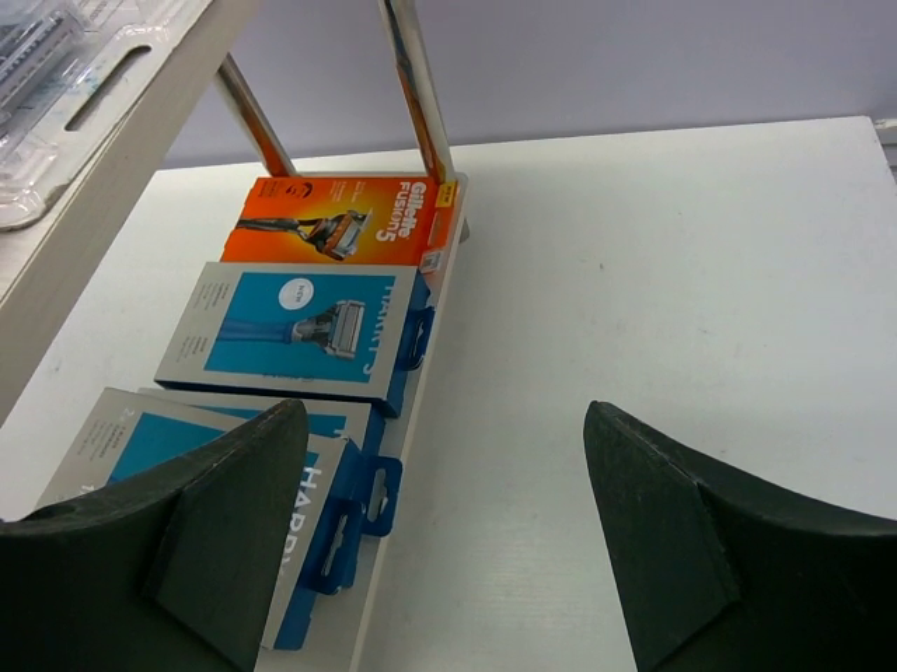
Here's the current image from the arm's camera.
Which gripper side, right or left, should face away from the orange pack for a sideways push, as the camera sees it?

right

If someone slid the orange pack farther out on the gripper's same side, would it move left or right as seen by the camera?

left

